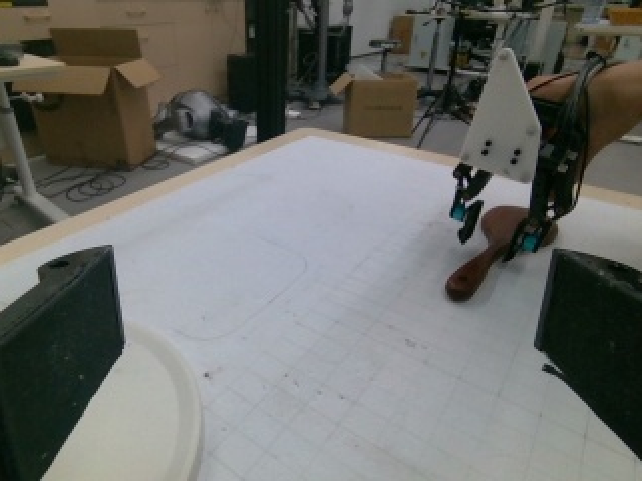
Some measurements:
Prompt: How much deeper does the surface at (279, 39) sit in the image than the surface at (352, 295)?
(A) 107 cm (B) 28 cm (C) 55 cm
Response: A

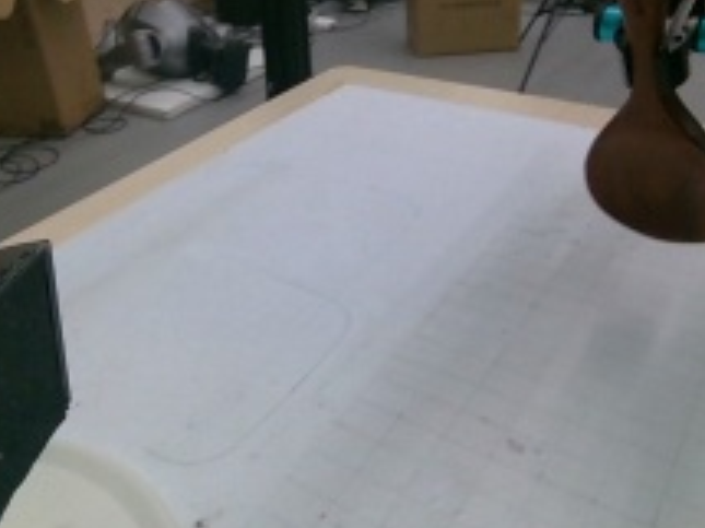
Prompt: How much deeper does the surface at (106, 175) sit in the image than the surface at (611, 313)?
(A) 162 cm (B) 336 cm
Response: A

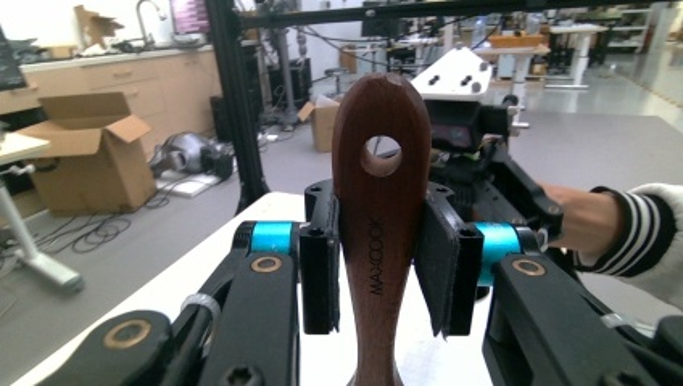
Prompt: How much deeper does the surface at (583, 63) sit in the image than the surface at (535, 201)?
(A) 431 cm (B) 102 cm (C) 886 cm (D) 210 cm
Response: A

